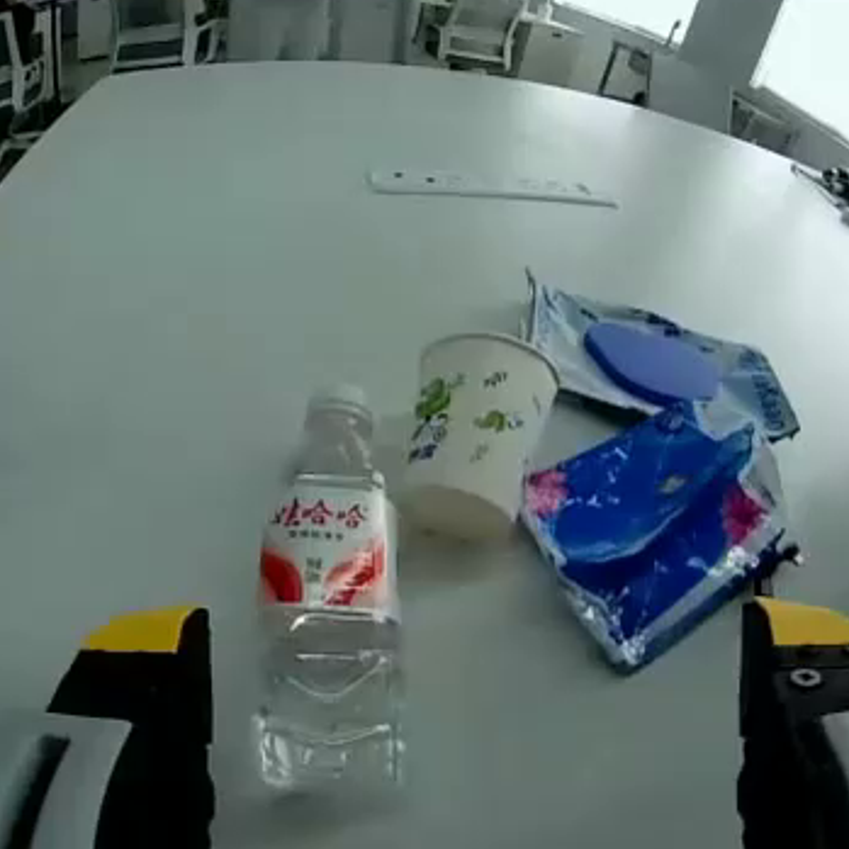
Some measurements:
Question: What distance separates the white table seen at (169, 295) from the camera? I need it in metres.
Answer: about 0.308 m

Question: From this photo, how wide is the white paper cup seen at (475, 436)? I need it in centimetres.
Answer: about 5.5 cm

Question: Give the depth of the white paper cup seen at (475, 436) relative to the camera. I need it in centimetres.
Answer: about 21.2 cm

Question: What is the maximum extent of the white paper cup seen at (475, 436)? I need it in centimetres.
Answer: about 9.5 cm

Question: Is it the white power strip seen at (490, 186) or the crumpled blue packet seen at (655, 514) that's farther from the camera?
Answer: the white power strip

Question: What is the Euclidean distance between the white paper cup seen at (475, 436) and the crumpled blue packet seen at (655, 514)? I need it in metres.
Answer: about 0.096 m

